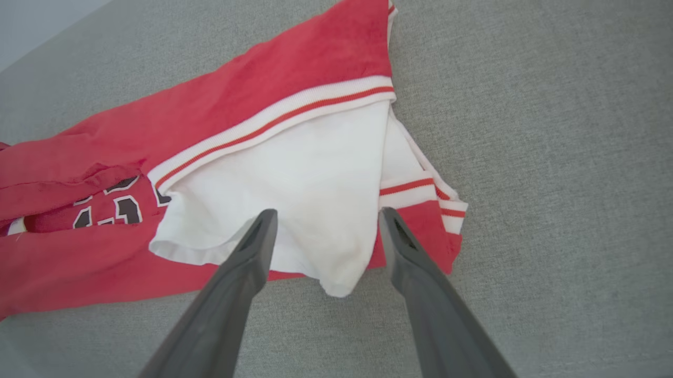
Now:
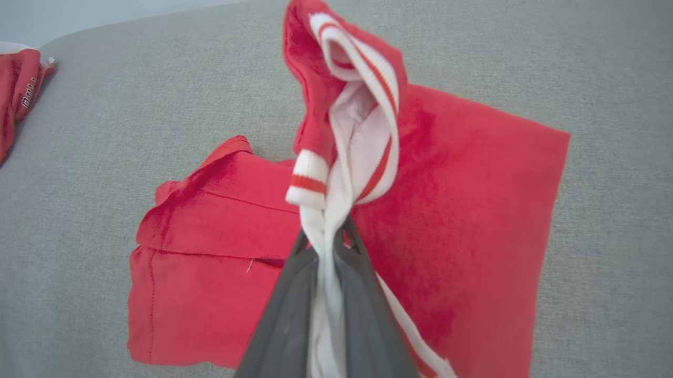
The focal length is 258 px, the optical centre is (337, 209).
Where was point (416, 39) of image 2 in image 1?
out of view
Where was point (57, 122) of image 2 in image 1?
out of view
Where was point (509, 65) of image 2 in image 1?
out of view
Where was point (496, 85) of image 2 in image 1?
out of view
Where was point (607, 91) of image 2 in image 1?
out of view
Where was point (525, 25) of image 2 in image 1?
out of view
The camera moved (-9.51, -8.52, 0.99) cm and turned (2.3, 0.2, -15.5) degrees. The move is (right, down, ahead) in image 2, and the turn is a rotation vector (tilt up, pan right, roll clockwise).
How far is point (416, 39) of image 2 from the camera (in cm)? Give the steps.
In image 1: out of view, so can't triangulate
Depth by eye ≈ 23.7 cm
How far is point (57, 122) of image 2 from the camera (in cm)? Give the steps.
In image 1: out of view, so can't triangulate
Depth by eye ≈ 28.8 cm
